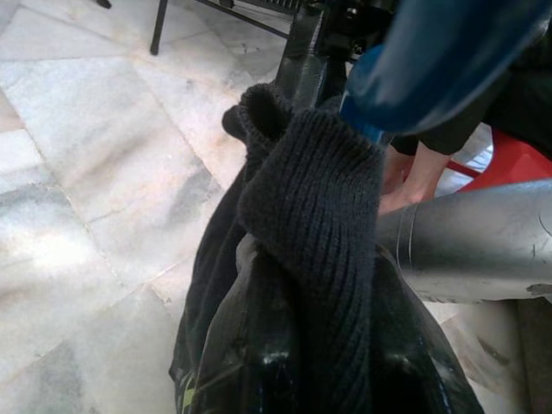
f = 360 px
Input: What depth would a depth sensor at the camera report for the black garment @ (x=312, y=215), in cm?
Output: 6.2 cm
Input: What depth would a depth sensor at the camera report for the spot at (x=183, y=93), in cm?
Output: 103.8 cm
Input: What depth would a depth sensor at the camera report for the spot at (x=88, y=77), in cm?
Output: 98.7 cm
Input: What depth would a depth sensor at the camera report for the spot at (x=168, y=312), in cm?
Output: 76.4 cm
